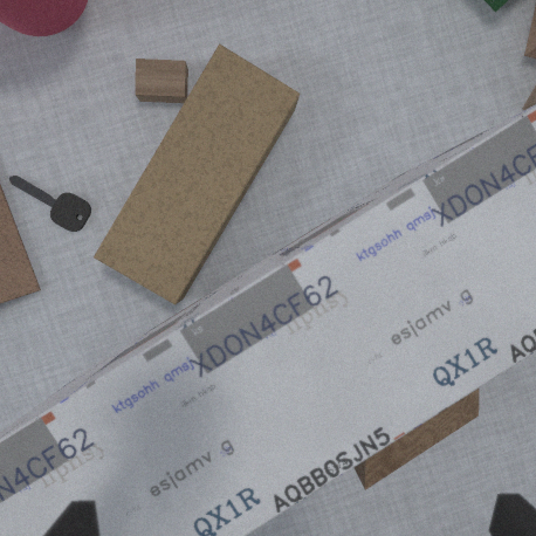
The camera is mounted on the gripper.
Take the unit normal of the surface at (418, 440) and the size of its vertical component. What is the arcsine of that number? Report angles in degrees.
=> 48°
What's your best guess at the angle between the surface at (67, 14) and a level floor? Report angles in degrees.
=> 81°
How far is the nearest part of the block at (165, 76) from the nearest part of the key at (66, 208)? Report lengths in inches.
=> 2.8 inches
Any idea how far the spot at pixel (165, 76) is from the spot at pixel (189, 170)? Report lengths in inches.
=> 2.6 inches
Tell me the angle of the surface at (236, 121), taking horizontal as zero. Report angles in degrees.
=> 0°
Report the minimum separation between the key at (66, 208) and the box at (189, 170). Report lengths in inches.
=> 0.9 inches
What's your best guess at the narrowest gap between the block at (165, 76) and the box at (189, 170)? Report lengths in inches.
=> 0.3 inches
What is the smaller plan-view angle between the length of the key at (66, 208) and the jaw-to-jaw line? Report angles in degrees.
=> 30°
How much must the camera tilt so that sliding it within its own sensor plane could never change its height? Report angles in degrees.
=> 3°
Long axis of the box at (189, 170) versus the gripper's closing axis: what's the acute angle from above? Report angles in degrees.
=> 60°
